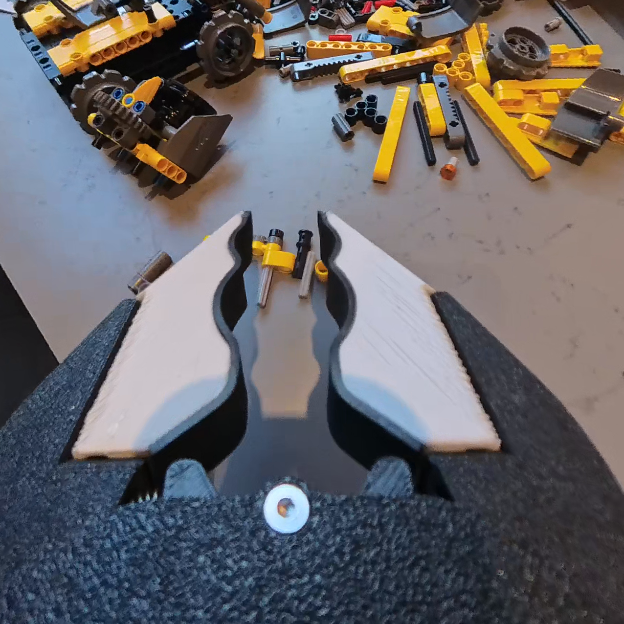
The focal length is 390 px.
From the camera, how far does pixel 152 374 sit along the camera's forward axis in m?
0.076

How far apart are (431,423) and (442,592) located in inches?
1.00

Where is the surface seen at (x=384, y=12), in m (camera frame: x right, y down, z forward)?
(0.050, -0.206, 0.246)

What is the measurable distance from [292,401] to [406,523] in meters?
0.115

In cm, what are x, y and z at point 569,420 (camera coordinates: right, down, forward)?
(4.4, 1.7, 7.4)

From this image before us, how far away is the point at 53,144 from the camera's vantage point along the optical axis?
0.733 feet

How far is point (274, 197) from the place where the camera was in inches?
8.06

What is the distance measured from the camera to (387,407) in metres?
0.073

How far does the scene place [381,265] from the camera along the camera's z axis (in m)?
0.107

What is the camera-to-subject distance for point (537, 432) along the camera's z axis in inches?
2.81

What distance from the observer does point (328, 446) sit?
0.162 meters

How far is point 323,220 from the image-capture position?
0.434 feet

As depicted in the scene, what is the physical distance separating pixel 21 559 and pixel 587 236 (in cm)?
22.7

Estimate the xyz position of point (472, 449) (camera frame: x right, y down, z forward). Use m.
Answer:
(0.025, 0.021, 0.069)

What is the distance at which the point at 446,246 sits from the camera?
19.1cm
